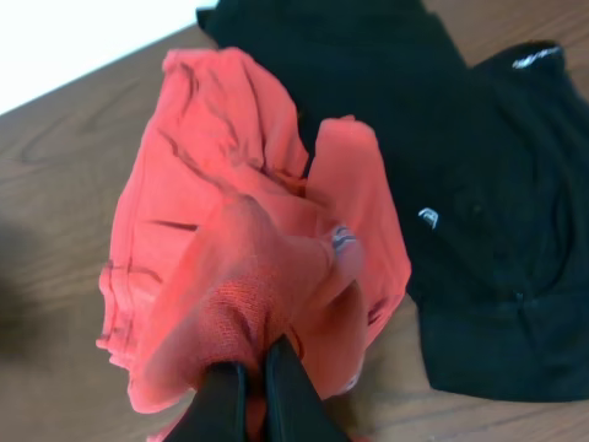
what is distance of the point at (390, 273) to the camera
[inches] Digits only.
14.8
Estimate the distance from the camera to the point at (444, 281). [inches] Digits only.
15.4
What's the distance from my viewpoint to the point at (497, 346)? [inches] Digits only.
14.4
